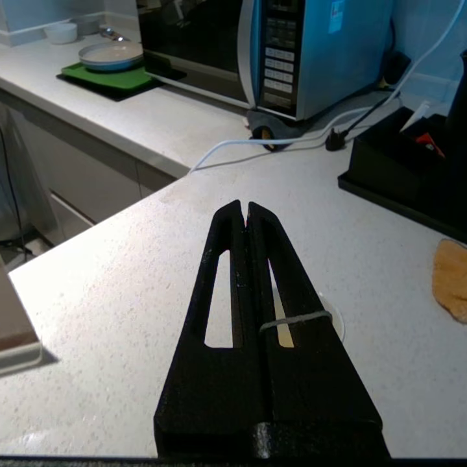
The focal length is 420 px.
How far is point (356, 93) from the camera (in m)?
0.97
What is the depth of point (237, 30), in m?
0.80
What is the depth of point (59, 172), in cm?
138.5
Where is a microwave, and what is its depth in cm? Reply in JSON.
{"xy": [277, 56], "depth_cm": 79.2}
